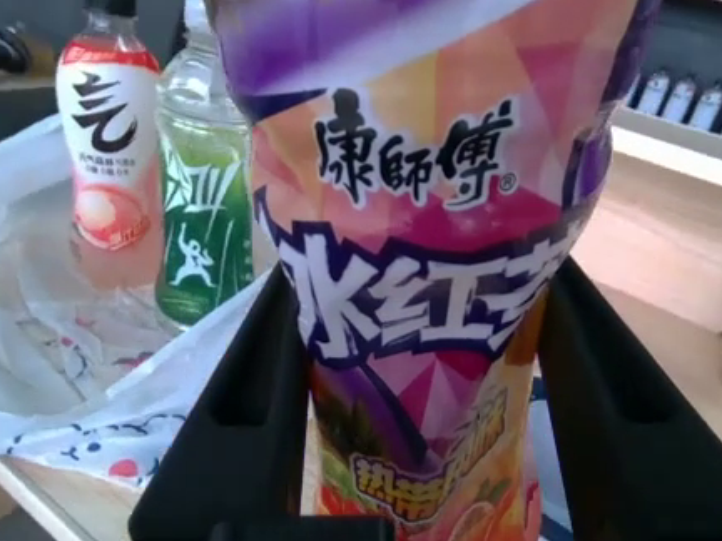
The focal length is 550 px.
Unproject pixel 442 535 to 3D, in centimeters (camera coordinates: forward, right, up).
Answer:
(11.6, 1.7, -5.7)

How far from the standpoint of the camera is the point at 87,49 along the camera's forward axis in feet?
1.126

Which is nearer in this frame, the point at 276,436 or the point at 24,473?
the point at 276,436

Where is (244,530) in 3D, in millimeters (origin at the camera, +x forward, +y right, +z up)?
(63, -13, -30)

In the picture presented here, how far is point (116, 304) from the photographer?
40.0cm

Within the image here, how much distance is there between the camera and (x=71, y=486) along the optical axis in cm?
27.1

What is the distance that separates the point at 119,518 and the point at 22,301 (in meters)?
0.193

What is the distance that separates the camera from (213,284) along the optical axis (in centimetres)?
35.8

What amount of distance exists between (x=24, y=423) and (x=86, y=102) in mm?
195

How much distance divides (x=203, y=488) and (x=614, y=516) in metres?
0.054

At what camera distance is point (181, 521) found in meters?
0.066

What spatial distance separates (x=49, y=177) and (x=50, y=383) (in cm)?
16.5

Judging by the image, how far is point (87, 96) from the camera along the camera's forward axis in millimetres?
346

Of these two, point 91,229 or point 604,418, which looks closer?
point 604,418

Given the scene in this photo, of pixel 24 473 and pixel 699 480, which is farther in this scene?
pixel 24 473

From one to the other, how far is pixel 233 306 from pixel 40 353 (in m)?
0.128

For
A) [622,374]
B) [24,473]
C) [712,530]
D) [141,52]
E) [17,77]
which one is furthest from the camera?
[17,77]

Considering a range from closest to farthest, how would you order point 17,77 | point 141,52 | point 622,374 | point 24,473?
1. point 622,374
2. point 24,473
3. point 141,52
4. point 17,77

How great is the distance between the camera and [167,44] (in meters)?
0.497

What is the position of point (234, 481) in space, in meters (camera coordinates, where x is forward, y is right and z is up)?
(0.071, -0.016, -0.027)

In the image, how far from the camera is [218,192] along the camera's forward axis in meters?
0.330

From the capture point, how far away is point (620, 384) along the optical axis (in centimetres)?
8.2

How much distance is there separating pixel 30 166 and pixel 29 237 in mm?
61
